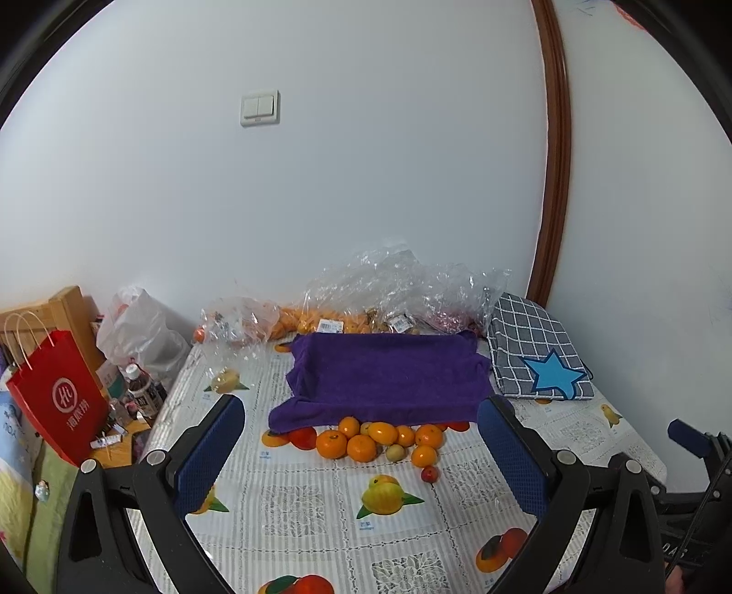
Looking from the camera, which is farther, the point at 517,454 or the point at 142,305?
the point at 142,305

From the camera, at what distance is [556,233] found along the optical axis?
67.0 centimetres

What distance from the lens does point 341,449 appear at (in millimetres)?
349

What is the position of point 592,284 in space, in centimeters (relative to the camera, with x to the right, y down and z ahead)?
(62.4, -8.6, 56.7)

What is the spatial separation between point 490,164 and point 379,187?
1.038 feet

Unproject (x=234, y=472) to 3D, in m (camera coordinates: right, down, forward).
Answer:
(-0.174, 0.214, 0.315)

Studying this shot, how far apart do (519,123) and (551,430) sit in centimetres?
76.8

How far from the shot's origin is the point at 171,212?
21.64 inches

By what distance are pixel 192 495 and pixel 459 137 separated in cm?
77.6

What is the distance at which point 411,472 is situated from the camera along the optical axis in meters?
0.341

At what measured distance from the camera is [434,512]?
281 mm

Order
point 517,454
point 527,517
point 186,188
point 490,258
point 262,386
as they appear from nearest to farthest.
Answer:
point 517,454, point 527,517, point 262,386, point 186,188, point 490,258

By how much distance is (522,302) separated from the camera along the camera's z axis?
0.658m

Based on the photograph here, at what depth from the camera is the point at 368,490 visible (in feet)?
1.022

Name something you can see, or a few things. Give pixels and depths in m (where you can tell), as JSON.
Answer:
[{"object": "small red fruit", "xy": [429, 474], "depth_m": 0.319}, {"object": "red paper bag", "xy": [55, 397]}, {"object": "purple towel", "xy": [384, 374], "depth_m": 0.521}, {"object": "small greenish fruit", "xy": [394, 452], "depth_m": 0.352}]

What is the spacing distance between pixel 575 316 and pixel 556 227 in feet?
0.884

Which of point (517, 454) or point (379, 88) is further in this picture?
point (379, 88)

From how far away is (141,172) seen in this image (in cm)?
48.0
